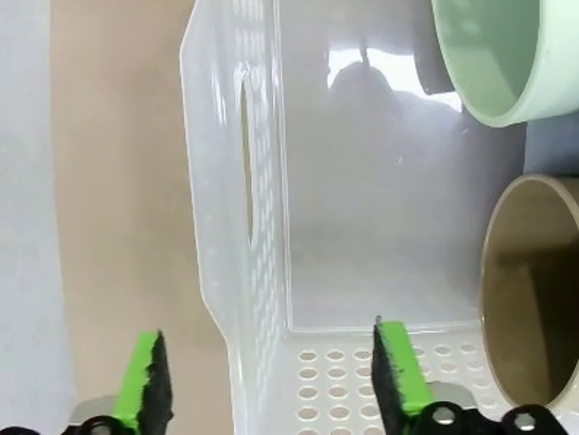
Q: How far is the point at (511, 40) located from the point at (8, 10)? Use cm.
A: 78.0 cm
Q: Find how much deeper the point at (37, 78) is than the bench near (111, 54) in this image. Use cm.
A: 53.6 cm
Q: Tell me the distance between the camera and the point at (511, 40). Use cm.
A: 17.3 cm
Q: Quick one: depth of the point at (8, 10)? Use cm.
A: 69.9 cm
Q: What's the distance between the point at (37, 78) and the point at (528, 21)? Use cm.
A: 75.4 cm
